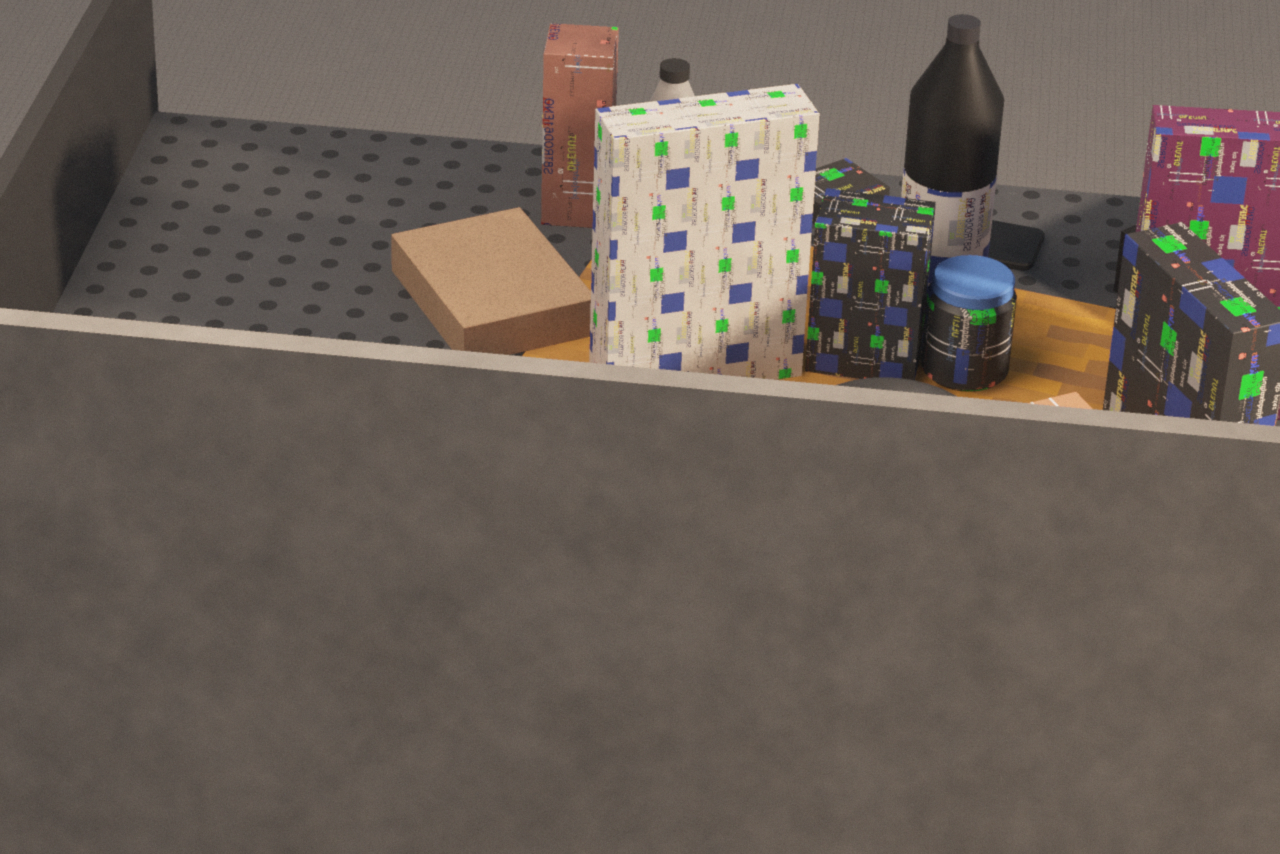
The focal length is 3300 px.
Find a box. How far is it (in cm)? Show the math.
Location: (492, 284)
Edges: (415, 301), (571, 269)
Size in the image = √((571 − 415)² + (301 − 269)²) = 159 px
Actual size ≈ 15.3 cm
Depth = focal length × actual size / size in the image = 3300 × 15.3 / 159 = 317.5 cm
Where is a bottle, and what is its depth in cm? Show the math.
Location: (955, 143)
Edges: (940, 262), (965, 14)
Size in the image = √((965 − 940)² + (262 − 14)²) = 249 px
Actual size ≈ 24.2 cm
Depth = focal length × actual size / size in the image = 3300 × 24.2 / 249 = 320.7 cm
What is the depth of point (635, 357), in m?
3.034
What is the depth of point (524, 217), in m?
3.247
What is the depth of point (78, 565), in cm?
242.0
